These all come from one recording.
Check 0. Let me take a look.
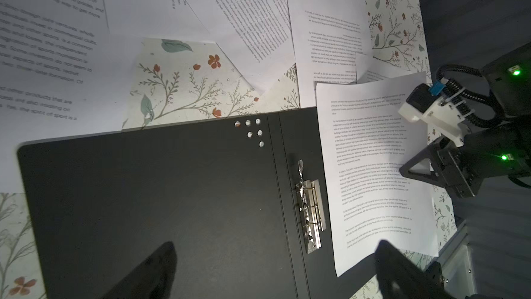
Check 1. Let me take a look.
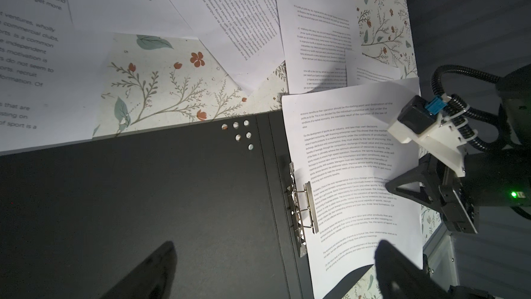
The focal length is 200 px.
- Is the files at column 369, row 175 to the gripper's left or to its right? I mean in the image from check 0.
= right
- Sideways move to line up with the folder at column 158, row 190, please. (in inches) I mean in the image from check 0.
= left: 4.7
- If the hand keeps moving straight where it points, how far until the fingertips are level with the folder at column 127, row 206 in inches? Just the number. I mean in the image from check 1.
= 3.2
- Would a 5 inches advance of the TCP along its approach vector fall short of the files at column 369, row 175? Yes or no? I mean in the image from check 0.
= yes
